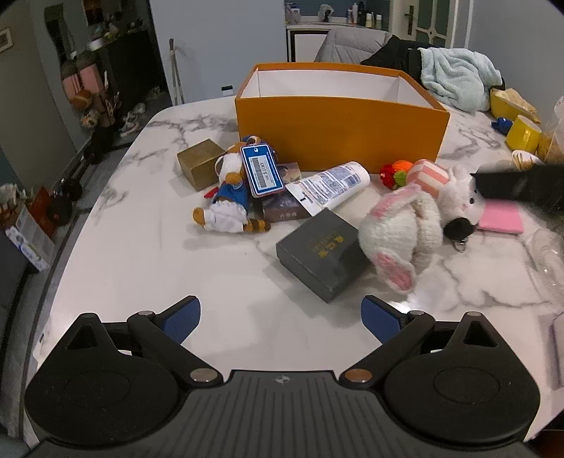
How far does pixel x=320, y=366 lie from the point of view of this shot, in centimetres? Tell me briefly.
In this image, the depth of pixel x=320, y=366 is roughly 20.8 cm.
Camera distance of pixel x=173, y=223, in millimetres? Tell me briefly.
From the lens, pixel x=173, y=223 is about 325 mm away.
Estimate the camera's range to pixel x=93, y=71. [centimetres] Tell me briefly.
The estimated depth of pixel x=93, y=71 from the camera is 169.6 cm.
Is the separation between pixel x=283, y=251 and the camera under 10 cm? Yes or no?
no
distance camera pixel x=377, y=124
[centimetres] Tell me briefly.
Pixel x=377, y=124 is at a depth of 30.6 cm.
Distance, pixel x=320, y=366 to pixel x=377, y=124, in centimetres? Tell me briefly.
The distance from pixel x=320, y=366 to pixel x=377, y=124 is 29.2 cm.
